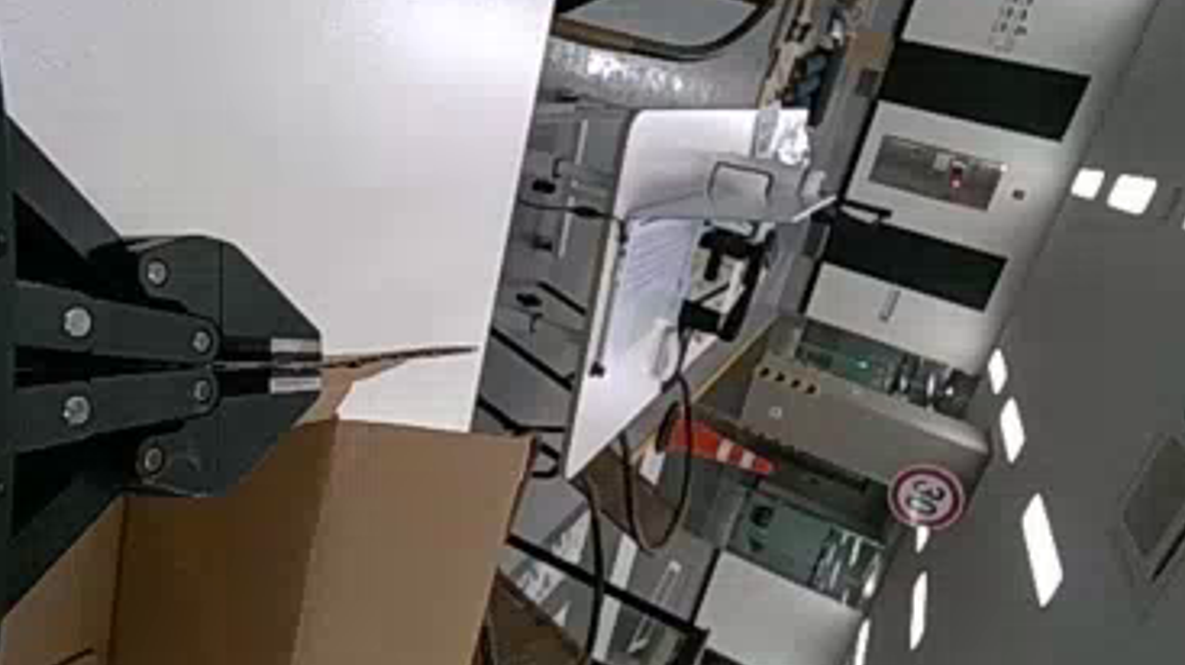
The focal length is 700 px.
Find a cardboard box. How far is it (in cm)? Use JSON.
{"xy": [308, 585], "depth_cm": 23.9}
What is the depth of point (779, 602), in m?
10.496
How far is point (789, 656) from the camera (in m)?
10.481
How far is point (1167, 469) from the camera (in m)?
3.621
